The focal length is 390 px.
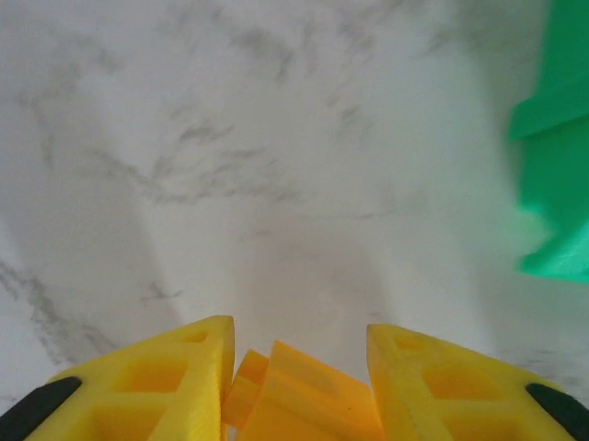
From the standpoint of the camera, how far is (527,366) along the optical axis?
0.509 feet

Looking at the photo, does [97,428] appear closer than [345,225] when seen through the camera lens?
Yes

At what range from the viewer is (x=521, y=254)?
0.511ft

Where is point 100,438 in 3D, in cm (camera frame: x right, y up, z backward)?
(-3.1, -3.5, -6.2)

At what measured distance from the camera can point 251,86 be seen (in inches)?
5.99

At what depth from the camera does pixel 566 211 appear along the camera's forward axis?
0.402ft

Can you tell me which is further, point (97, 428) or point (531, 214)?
point (531, 214)

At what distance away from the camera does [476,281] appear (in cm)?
15.5

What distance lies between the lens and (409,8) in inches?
6.12

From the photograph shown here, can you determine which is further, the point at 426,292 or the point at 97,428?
the point at 426,292

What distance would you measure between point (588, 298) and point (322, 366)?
0.122m

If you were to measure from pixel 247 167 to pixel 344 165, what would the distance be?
3.8cm

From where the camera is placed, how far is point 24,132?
148mm

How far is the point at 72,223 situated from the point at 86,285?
24 mm

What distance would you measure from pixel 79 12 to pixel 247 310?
0.131 meters

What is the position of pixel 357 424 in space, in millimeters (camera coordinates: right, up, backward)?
(14, -45, -86)

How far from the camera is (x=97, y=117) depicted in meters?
0.149
